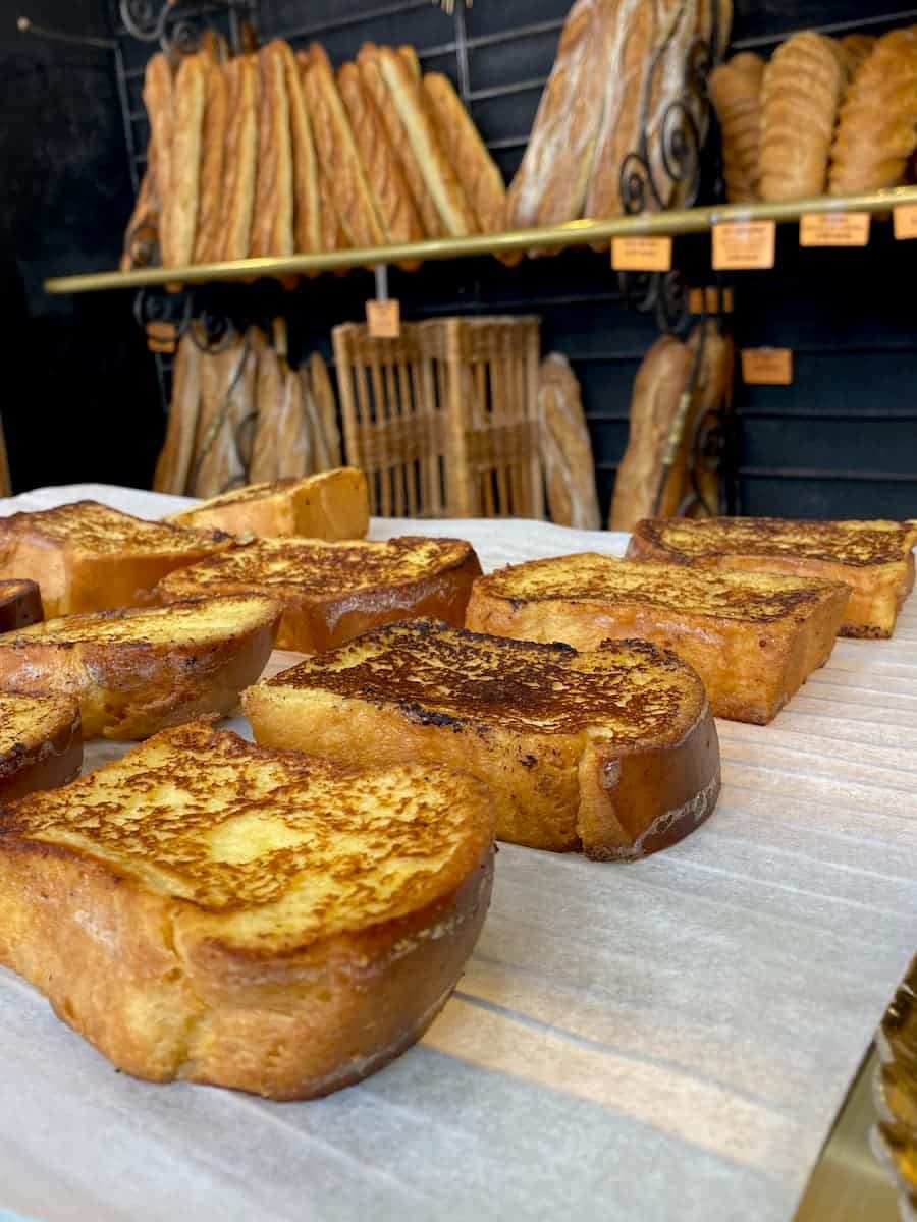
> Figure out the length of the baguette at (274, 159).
0.53 m
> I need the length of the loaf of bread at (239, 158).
0.51 m
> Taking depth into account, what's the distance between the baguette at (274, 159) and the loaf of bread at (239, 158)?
0.10 m
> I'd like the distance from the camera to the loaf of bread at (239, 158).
4.21 m
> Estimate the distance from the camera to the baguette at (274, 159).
4.18 m
